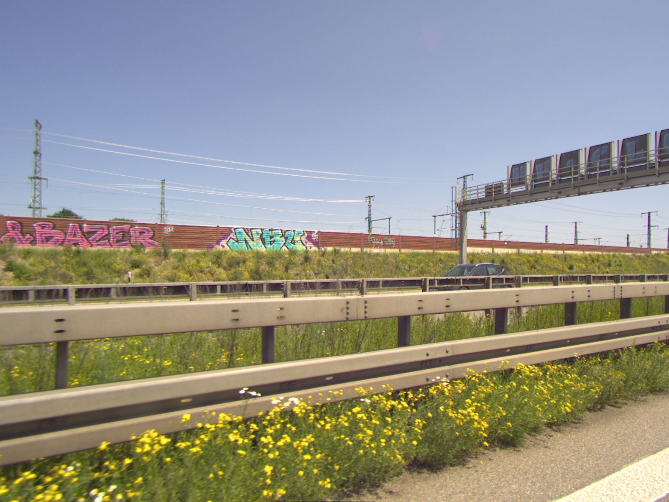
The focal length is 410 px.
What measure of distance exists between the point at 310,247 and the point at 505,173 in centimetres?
1872

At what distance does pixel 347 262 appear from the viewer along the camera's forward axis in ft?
124

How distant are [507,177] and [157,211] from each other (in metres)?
53.5

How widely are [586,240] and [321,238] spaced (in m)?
46.0

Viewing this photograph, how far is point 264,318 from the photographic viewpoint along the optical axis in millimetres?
2912

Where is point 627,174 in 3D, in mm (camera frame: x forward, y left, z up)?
(23274, -16591, 4144)

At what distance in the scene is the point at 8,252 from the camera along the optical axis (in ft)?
91.6

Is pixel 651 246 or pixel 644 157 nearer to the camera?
pixel 644 157

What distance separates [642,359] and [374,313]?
362 centimetres

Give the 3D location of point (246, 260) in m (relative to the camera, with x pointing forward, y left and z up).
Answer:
(33.58, 7.23, -0.79)

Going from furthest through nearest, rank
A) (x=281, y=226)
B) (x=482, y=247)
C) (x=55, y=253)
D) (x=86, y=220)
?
(x=482, y=247) → (x=281, y=226) → (x=86, y=220) → (x=55, y=253)

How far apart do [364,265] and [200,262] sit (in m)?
15.1

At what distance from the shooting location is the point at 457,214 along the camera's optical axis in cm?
3374

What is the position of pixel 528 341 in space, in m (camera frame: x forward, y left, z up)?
(4.22, -1.99, -0.89)

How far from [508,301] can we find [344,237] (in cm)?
3841

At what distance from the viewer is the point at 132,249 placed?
31625 millimetres

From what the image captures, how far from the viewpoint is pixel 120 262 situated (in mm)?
29500

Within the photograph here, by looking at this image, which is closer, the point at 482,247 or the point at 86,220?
the point at 86,220

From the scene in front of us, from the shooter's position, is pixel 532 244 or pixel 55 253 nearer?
pixel 55 253

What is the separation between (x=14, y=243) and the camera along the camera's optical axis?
29.4m

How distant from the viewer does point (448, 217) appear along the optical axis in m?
33.8

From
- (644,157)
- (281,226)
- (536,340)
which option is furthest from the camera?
(281,226)

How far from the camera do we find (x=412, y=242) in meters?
47.0
